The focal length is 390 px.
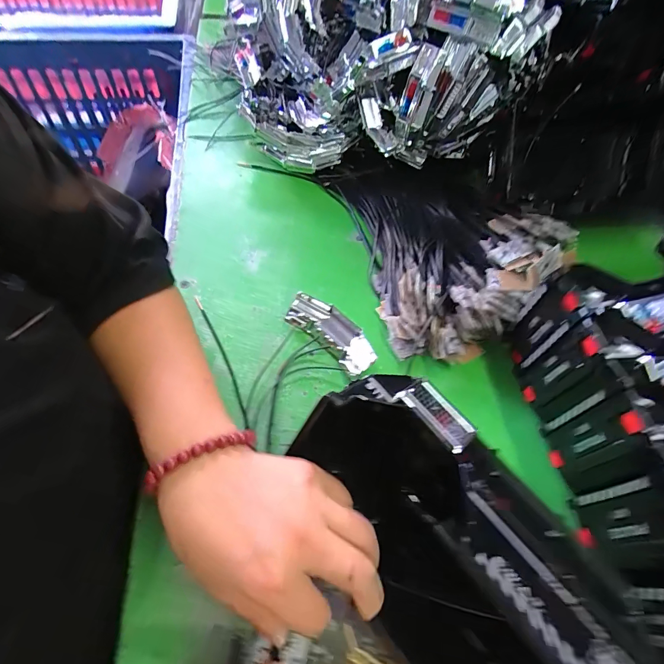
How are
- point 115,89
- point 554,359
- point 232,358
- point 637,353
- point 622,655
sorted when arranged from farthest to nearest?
point 115,89
point 232,358
point 554,359
point 637,353
point 622,655

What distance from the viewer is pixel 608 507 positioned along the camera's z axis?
26.4 cm

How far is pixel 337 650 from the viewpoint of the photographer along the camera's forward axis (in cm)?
25.6

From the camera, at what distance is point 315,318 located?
0.38 metres

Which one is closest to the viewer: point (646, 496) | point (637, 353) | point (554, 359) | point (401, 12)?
point (646, 496)

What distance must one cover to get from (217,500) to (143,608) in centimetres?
12.2

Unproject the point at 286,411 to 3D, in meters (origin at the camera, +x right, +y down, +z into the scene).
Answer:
(-0.040, 0.069, 0.339)

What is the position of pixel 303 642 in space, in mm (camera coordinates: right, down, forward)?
(-19, 205, 257)

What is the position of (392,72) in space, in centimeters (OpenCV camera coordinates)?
(6.6, -28.1, 41.9)

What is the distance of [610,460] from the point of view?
26.3 cm

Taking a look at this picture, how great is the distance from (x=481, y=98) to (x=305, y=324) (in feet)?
1.00

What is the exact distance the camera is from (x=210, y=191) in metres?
0.49

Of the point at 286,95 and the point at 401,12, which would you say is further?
the point at 286,95

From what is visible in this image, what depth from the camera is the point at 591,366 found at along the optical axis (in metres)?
0.28

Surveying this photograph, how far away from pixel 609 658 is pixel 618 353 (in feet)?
0.58

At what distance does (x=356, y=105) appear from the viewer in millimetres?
472

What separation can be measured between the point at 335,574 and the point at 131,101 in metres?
1.03

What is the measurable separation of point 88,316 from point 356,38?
1.226ft

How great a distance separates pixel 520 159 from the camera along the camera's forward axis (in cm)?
50.2

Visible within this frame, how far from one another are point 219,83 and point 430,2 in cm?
35.5

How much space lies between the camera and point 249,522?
20.2 centimetres

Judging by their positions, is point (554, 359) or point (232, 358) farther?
point (232, 358)
